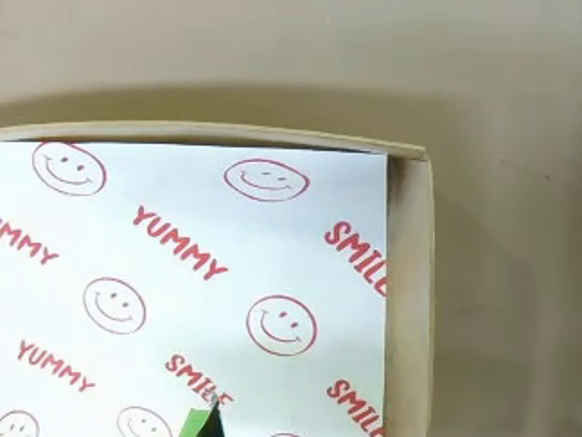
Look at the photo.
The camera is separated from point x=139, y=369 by 18 cm.
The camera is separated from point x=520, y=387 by 15 cm.
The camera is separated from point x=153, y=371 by 18 cm.
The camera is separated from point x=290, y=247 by 15 cm.
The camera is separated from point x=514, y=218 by 14 cm.
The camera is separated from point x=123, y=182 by 14 cm.
